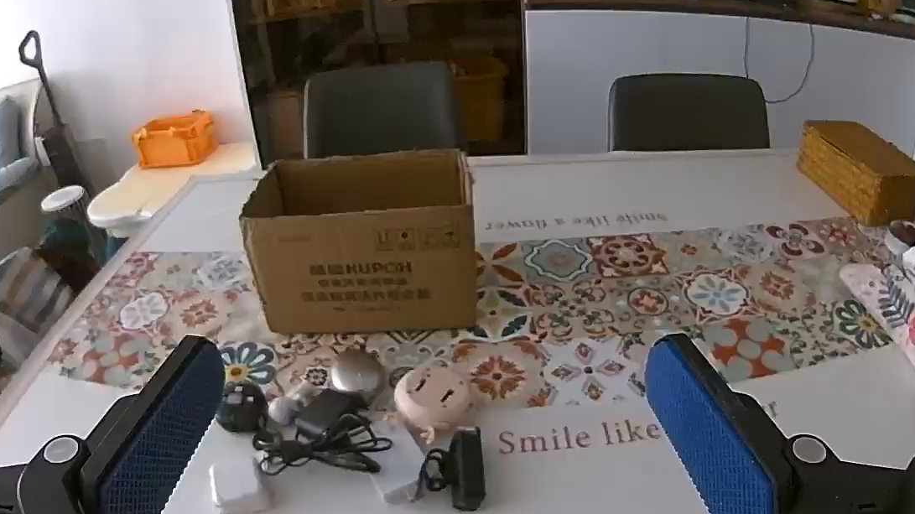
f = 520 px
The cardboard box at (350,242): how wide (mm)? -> 228 mm
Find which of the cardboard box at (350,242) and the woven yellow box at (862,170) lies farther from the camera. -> The woven yellow box
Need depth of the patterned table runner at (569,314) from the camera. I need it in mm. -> 556 mm
